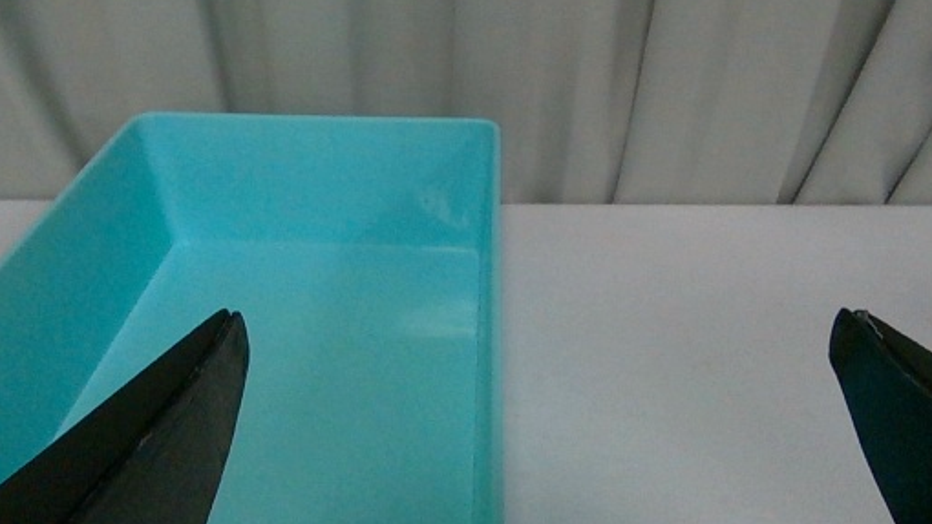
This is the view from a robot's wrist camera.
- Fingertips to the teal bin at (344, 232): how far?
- roughly 42 centimetres
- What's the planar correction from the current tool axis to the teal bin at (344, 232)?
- left 9 centimetres; down 23 centimetres
